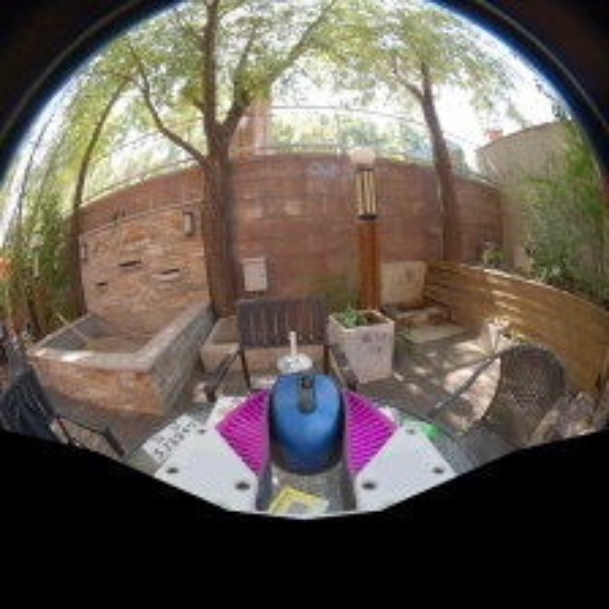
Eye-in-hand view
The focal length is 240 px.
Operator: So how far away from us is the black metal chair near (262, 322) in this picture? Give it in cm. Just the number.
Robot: 123.2
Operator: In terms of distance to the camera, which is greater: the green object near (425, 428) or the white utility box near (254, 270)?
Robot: white utility box
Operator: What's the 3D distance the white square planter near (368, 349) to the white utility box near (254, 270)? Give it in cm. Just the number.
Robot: 198.9
